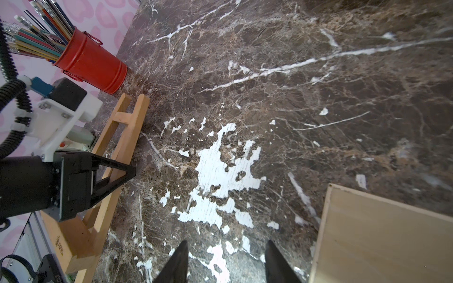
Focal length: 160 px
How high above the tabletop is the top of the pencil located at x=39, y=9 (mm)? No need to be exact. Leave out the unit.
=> 167
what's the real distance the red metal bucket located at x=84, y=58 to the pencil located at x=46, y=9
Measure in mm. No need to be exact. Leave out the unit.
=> 82
